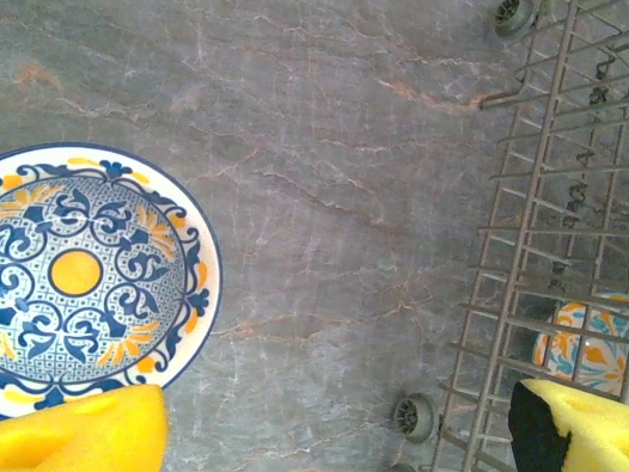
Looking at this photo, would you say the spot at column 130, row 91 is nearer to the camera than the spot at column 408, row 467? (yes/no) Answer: yes
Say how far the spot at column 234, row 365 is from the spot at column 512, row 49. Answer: 0.355 m
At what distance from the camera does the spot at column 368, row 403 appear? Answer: The spot at column 368, row 403 sits about 0.344 m away.
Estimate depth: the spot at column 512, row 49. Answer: Maybe 0.411 m.
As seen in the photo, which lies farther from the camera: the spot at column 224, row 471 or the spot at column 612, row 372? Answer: The spot at column 612, row 372 is the more distant one.
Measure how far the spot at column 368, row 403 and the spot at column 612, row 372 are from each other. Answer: Just about 0.222 m.
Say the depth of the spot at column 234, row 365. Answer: That's 0.295 m.
